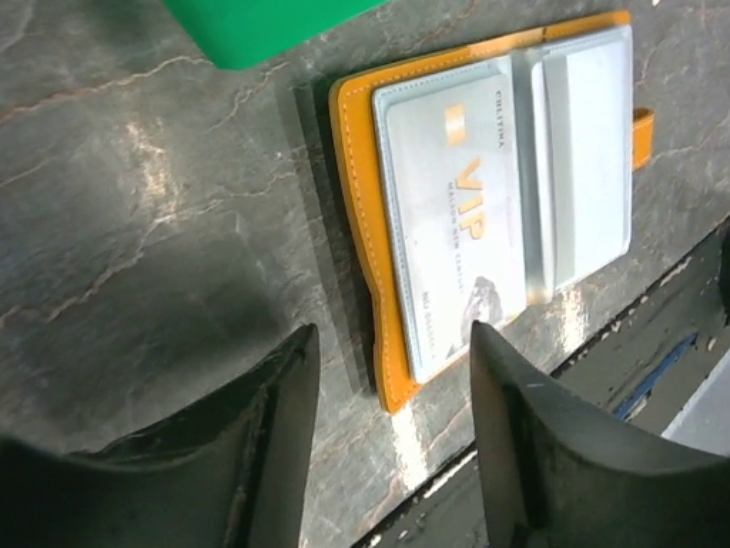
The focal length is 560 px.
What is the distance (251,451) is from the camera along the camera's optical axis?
8.2 centimetres

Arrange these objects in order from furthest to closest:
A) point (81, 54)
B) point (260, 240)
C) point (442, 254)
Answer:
point (442, 254) > point (260, 240) > point (81, 54)

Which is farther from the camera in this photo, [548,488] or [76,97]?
[76,97]

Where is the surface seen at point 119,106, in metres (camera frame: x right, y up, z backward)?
(-0.050, 0.035, -0.117)

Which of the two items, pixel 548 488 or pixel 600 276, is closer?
pixel 548 488

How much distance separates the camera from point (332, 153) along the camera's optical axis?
15.3 cm

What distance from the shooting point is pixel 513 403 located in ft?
0.30

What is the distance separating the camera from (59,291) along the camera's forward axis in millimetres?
118

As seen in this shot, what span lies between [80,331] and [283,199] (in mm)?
56

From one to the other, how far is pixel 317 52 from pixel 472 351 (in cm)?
8.7

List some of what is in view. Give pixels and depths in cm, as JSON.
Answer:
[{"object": "holder", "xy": [395, 383], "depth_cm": 17.7}, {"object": "light VIP card", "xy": [456, 220], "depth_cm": 17.4}]

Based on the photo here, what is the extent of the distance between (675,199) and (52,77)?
308 millimetres

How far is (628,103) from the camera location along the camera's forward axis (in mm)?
217

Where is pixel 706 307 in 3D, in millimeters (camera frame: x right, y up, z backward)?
(238, -23, -372)

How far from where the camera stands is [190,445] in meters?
0.07

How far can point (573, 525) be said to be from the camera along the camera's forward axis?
0.06m

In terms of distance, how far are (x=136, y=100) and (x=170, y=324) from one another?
0.167ft

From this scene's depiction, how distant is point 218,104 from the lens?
0.427ft
